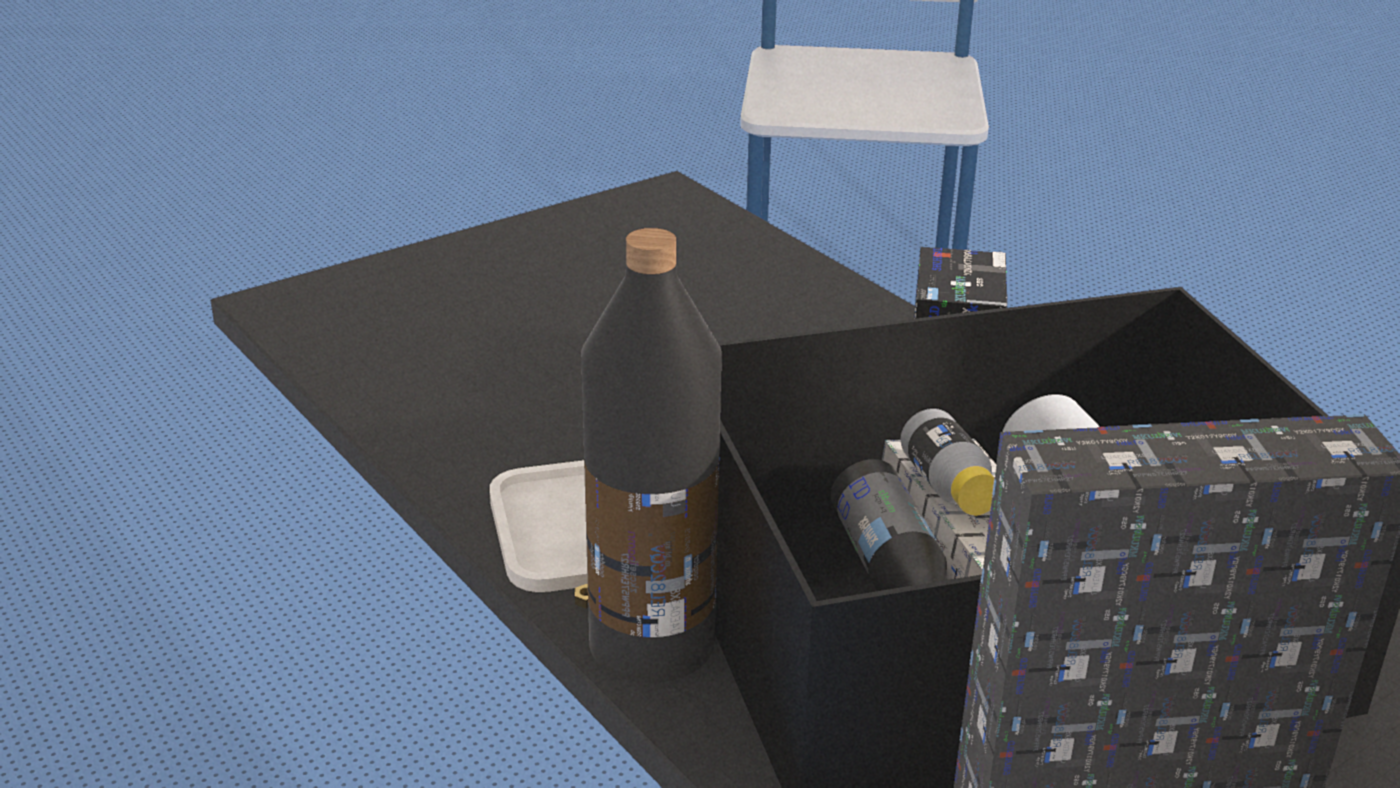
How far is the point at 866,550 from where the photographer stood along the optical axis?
107.3cm

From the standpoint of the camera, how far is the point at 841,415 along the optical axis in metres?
1.20

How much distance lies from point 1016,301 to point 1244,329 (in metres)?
0.45

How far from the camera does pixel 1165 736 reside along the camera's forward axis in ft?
2.82

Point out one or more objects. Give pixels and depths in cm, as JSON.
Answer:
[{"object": "bottle", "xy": [949, 460], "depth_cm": 106.8}]

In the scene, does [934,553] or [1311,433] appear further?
[934,553]

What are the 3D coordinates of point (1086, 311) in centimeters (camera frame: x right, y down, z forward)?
(29.2, -6.2, 121.1)

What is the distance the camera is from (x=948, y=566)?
1.07 meters

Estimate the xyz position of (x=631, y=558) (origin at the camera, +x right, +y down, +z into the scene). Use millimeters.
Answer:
(-44, 106, 1033)

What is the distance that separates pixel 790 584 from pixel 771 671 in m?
0.09

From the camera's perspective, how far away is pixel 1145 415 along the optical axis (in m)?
1.28

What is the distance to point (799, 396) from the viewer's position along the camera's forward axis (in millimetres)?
1180

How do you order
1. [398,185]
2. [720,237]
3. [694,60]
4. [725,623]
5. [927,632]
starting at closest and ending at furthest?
[927,632], [725,623], [720,237], [398,185], [694,60]

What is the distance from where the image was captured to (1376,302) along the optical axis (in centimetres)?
326.3

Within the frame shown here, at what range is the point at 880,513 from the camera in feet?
3.54

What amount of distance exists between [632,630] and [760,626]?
10.3 centimetres

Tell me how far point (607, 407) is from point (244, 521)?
5.666ft

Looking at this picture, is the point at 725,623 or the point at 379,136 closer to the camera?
the point at 725,623
